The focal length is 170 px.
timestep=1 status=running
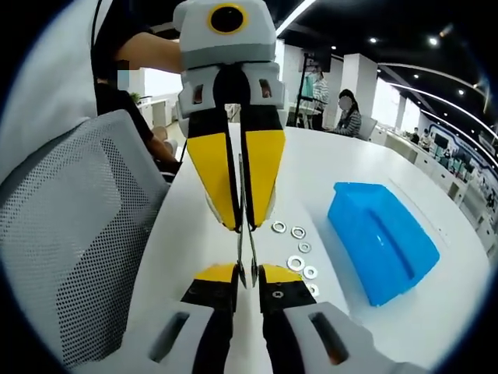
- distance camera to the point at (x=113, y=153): 17.0 cm
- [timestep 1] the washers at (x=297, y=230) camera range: 20.0 cm
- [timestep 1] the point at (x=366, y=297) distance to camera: 11.5 cm
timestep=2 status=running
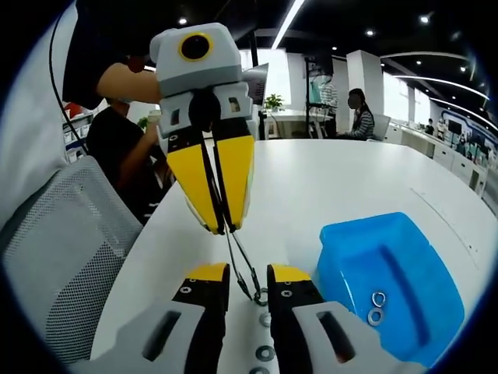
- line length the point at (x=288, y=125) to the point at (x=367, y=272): 299.1 cm
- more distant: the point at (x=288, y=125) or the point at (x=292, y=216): The point at (x=288, y=125)
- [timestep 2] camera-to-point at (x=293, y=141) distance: 61.7 cm
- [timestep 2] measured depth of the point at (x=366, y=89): 256.8 cm
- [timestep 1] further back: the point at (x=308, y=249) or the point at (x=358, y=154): The point at (x=358, y=154)
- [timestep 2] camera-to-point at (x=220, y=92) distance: 12.0 cm
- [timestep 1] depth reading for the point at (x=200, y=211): 21.4 cm
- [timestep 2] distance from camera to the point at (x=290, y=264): 16.1 cm
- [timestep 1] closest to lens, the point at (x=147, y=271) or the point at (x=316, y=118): The point at (x=147, y=271)
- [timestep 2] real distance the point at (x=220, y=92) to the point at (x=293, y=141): 54.5 cm
